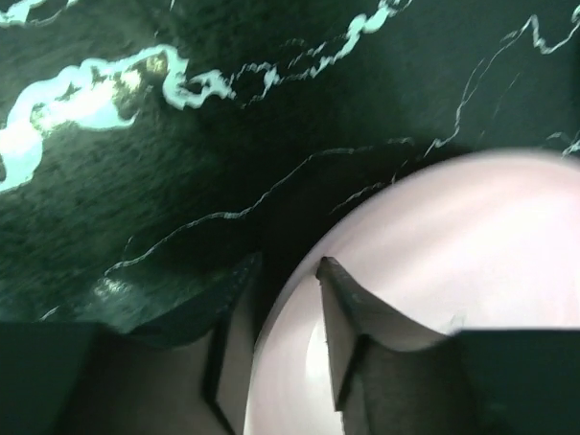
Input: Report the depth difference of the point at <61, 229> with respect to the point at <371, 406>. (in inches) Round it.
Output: 3
